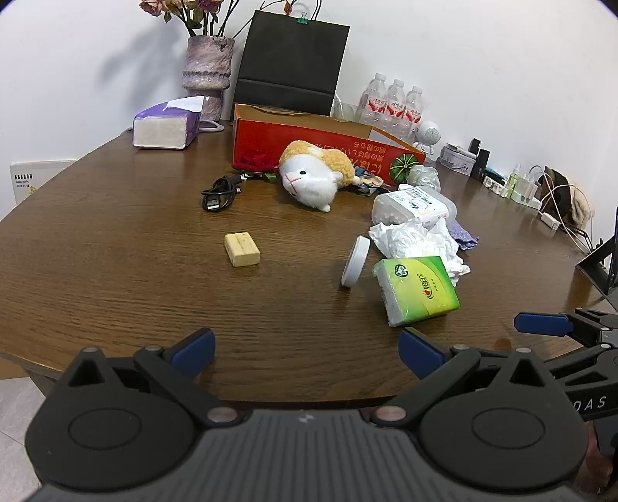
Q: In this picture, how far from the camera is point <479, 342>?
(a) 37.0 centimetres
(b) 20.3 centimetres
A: b
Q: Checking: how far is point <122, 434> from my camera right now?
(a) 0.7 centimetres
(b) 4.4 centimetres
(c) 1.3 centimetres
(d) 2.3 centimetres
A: b
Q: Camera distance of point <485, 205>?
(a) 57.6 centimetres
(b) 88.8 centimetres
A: a
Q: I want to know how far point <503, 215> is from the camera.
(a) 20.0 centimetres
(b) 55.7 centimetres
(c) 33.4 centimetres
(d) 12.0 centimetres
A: b
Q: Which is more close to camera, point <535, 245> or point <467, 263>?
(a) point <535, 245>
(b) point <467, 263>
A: b
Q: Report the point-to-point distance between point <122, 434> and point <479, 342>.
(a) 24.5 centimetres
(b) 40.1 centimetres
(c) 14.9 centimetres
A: a
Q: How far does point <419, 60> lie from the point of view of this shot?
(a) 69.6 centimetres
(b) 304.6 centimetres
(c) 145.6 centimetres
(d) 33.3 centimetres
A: a
